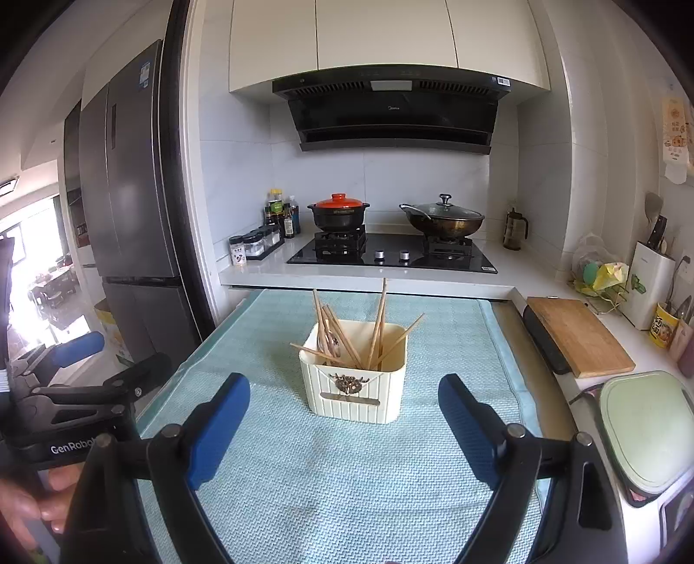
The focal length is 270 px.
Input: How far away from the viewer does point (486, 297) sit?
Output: 75.9 cm
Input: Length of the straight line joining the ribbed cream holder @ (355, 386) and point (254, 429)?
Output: 20.4 cm
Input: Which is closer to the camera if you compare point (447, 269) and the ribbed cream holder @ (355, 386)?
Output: the ribbed cream holder @ (355, 386)
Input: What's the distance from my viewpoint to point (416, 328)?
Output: 67.0 cm
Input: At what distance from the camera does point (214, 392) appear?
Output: 48.9 cm
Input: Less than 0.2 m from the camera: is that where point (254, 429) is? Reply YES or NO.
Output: NO
